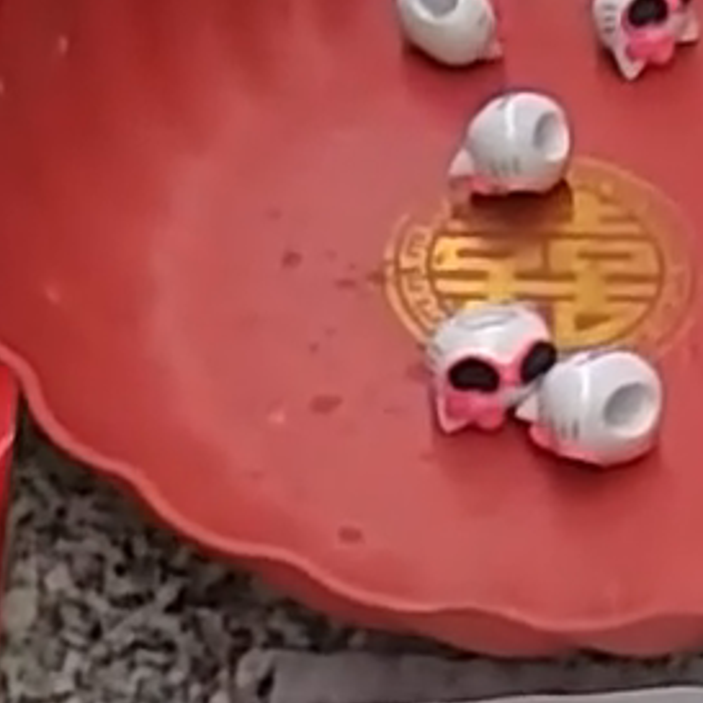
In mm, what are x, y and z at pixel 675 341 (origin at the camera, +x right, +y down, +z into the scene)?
(69, -2, 377)

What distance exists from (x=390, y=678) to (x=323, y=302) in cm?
10.0

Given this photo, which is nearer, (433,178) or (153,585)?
(153,585)

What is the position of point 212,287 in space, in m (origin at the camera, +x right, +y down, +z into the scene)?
(-0.031, -0.014, 0.397)

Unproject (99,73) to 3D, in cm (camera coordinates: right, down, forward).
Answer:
(-5.7, -6.3, 41.3)

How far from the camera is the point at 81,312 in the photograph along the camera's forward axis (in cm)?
38.3

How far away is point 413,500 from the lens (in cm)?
35.9

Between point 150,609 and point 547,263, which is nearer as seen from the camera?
point 150,609

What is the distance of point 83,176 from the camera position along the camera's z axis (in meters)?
0.401

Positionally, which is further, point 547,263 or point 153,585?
point 547,263

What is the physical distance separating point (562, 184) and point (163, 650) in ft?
0.483

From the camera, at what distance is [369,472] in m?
0.361

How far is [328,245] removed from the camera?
40.0cm

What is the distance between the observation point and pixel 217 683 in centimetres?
32.9

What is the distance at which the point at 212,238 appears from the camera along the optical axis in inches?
15.96

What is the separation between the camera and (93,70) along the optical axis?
16.28 inches

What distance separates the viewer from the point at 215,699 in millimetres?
326

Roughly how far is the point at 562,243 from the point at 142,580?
125 millimetres

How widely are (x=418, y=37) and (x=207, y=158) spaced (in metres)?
0.063

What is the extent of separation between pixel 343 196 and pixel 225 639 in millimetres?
119

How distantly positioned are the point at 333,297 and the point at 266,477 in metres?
0.050
